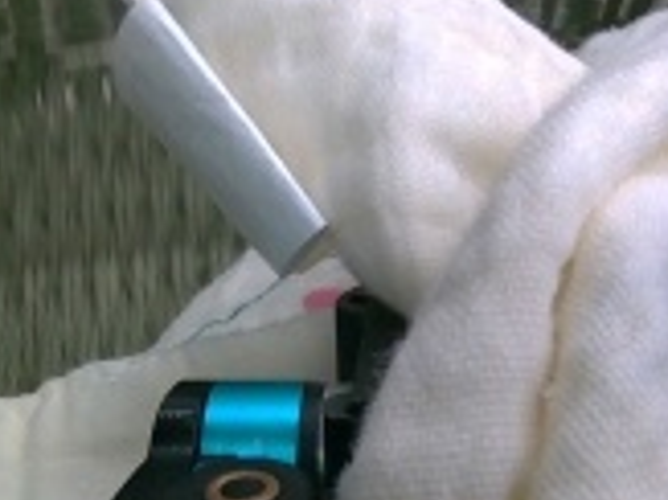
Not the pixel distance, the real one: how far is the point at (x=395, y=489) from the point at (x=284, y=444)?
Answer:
Approximately 0.018 m.
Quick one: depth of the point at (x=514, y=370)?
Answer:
Approximately 0.072 m.
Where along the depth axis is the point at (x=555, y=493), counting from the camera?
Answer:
Approximately 0.067 m.
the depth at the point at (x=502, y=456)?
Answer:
Approximately 0.070 m.
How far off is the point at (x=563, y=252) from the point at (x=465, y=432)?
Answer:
Approximately 0.018 m.
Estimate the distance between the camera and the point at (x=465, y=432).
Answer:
Approximately 0.071 m.
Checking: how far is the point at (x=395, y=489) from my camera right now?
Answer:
Approximately 0.071 m.
